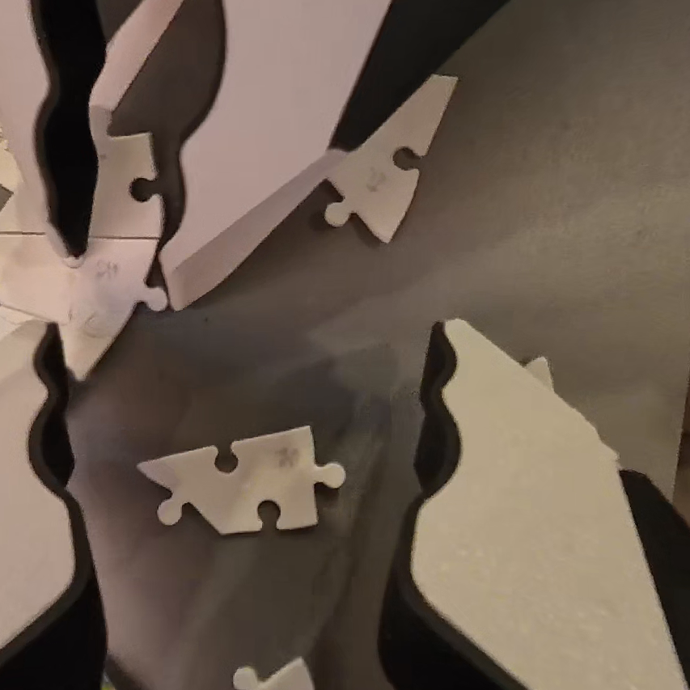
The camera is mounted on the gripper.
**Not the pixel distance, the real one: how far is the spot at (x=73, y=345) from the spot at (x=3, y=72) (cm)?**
6.2

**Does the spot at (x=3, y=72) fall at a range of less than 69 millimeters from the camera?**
no

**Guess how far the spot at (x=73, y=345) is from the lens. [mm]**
145

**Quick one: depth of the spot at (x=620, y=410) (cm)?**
16.9

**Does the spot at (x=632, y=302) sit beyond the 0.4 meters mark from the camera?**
no

